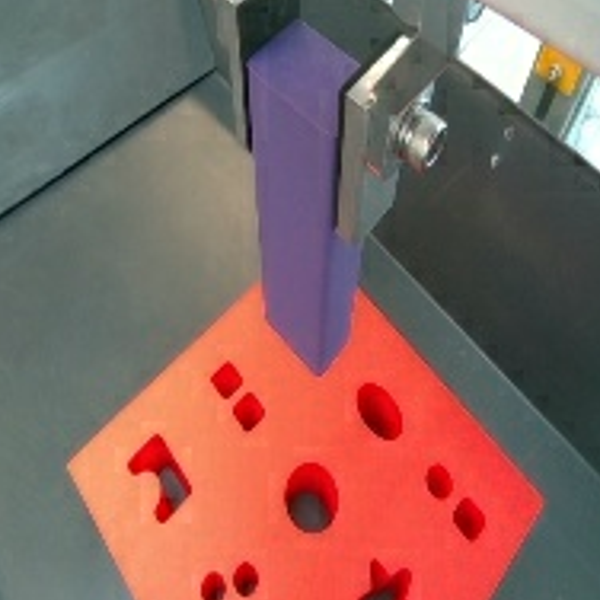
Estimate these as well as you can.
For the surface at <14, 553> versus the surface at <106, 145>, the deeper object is the surface at <106, 145>.
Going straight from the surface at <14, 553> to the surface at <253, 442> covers 182 millimeters.
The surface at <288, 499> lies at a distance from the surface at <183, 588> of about 88 millimeters.
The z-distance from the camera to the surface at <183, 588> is 304 millimeters.
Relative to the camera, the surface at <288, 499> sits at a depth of 361 millimeters.
